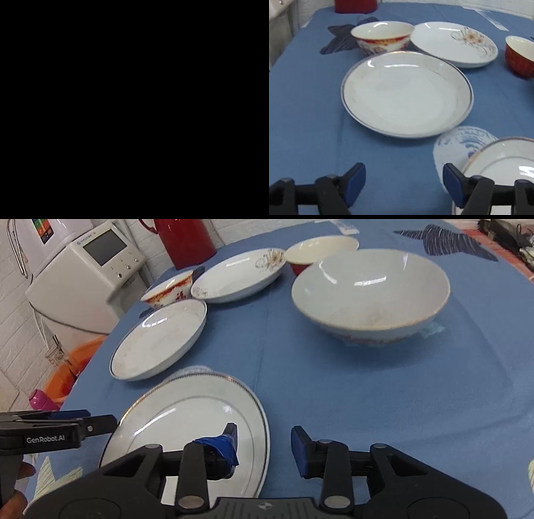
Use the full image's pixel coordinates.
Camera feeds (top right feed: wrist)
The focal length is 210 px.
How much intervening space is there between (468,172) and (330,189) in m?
0.15

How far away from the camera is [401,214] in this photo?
18.3cm

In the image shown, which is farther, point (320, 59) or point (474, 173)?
point (320, 59)

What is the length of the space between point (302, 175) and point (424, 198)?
13.6cm

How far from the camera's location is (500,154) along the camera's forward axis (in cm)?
21.4

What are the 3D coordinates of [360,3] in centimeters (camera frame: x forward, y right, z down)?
(54.8, -12.2, -30.5)

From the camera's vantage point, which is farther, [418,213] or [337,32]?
[337,32]

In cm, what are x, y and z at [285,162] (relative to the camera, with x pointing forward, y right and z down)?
(21.4, -14.0, 6.5)

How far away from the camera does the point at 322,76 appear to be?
0.34 metres

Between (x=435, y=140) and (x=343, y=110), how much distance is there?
13.0cm

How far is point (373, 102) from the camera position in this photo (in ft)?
0.92

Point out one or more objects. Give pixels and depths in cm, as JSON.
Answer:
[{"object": "flowered plate", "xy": [454, 43], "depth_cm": 43.0}, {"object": "blue table", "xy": [295, 110], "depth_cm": 27.6}, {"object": "deeper white plate", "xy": [407, 93], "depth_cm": 29.6}]

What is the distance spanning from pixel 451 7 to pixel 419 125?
0.57 m

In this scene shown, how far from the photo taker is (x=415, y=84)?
0.31m

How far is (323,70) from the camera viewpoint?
347 millimetres

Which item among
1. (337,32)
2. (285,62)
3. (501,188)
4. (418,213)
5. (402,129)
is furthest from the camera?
(337,32)

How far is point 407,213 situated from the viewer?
18.3 cm

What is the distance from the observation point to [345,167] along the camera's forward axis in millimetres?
218
